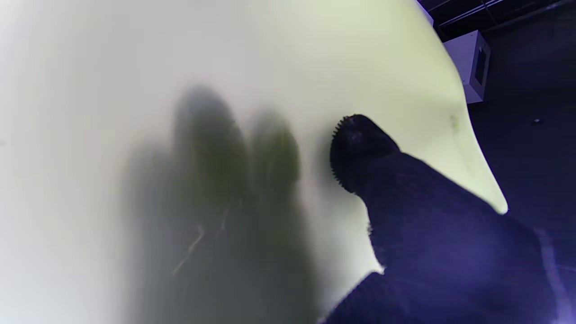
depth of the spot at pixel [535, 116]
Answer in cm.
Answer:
174.5 cm
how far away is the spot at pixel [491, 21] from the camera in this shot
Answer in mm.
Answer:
2029 mm
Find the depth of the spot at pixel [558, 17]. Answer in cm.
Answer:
172.8 cm
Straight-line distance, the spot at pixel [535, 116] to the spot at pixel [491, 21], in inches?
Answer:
35.4 in
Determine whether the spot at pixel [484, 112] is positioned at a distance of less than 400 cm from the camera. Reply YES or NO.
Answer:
YES
